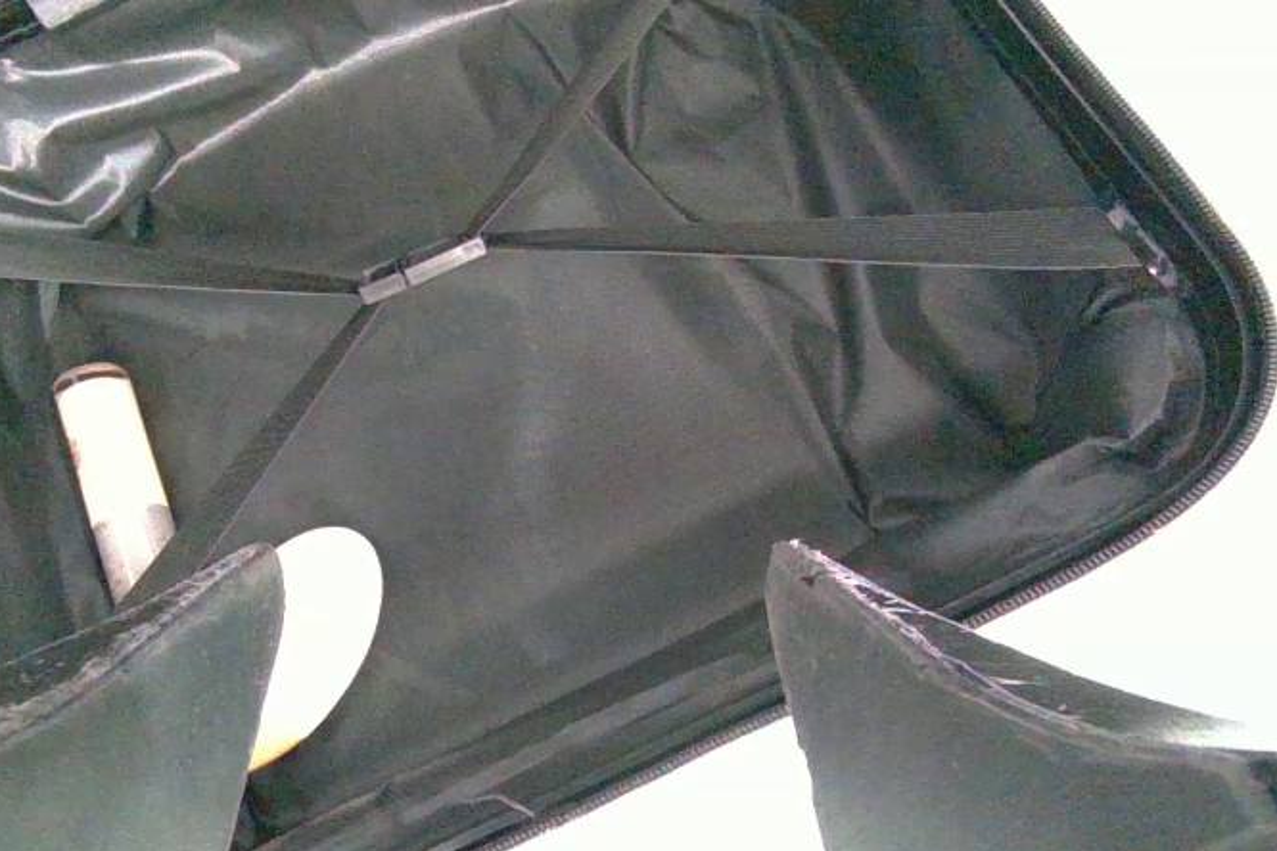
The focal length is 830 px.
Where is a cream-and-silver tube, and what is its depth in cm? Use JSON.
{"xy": [119, 480], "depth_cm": 34.7}
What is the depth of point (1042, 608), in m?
0.301
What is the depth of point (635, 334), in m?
0.347
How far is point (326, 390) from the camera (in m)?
0.365
